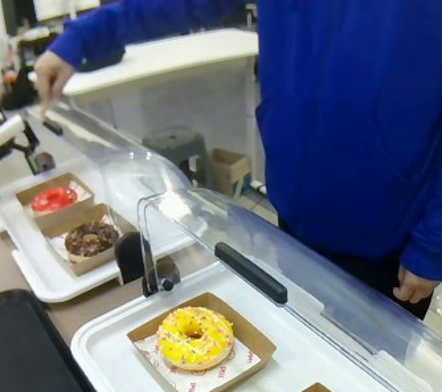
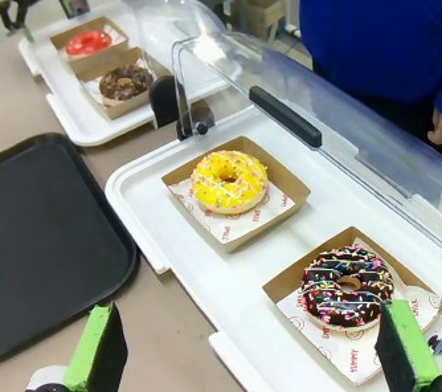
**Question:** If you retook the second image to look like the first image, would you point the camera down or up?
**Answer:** Up.

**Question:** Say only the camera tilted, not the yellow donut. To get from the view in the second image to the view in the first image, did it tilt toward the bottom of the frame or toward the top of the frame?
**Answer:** Toward the top of the frame.

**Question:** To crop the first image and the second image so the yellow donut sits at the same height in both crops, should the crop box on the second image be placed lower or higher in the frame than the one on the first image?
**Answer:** Higher.

